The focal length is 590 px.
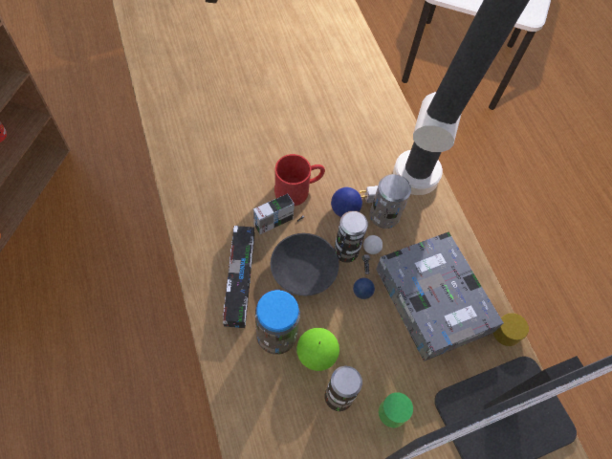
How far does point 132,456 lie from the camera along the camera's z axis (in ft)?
5.898

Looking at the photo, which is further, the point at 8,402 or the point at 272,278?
the point at 8,402

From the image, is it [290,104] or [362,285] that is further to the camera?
[290,104]

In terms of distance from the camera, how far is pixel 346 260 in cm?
122.2

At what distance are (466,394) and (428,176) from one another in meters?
0.465

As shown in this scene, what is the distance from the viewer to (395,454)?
685 millimetres

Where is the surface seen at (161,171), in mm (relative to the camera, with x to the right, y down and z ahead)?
(-329, -131, 1313)

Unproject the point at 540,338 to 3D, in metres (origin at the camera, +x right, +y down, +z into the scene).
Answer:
(0.803, 0.372, 2.058)

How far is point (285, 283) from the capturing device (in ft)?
3.905

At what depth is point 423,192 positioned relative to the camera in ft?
4.295

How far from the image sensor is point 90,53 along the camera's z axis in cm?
254.4

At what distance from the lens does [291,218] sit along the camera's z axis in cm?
126.7

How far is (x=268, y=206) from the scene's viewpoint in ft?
3.965

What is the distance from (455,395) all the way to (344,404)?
8.84 inches

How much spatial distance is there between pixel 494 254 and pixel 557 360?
0.418m

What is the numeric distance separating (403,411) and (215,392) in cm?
34.5

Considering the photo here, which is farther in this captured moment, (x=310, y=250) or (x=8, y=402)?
(x=8, y=402)

